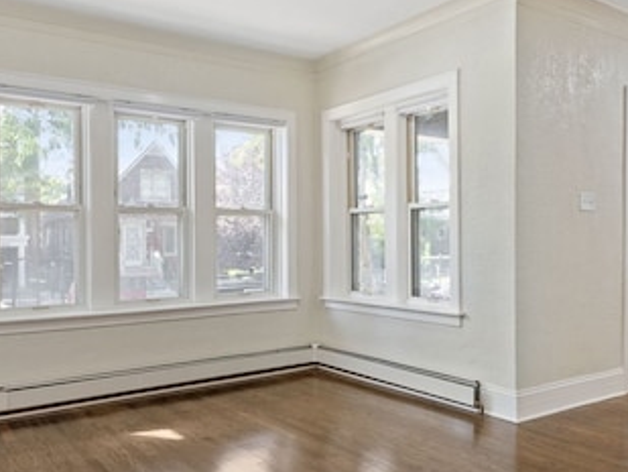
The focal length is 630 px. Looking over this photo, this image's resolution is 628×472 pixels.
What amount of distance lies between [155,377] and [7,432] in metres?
1.15

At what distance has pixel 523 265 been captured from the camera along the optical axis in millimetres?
3936

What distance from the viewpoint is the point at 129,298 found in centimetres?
465

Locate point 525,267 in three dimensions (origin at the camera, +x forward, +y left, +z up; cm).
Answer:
(394, -133, -20)

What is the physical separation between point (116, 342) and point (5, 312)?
78 cm

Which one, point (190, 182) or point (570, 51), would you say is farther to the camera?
point (190, 182)

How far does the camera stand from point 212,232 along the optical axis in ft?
16.6

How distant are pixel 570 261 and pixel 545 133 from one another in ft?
2.84

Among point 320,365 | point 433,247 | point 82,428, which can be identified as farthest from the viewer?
point 320,365

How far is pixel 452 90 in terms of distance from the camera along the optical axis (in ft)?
14.2

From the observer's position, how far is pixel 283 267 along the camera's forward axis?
214 inches

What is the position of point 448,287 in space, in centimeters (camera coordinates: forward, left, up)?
(454, -97, -38)

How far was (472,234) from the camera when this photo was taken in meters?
4.20

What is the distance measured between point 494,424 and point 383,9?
9.36 ft

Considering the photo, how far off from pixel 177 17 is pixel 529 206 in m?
2.73

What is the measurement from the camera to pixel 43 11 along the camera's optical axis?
425 cm

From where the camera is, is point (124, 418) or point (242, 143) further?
point (242, 143)

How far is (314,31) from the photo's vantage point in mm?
4858

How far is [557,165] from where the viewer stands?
4138 mm

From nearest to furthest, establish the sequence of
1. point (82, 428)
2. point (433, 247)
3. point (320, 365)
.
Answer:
1. point (82, 428)
2. point (433, 247)
3. point (320, 365)

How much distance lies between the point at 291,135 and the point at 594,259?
2.62m

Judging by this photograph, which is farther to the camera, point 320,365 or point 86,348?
point 320,365

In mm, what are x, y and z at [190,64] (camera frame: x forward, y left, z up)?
(4915, 964, 1326)
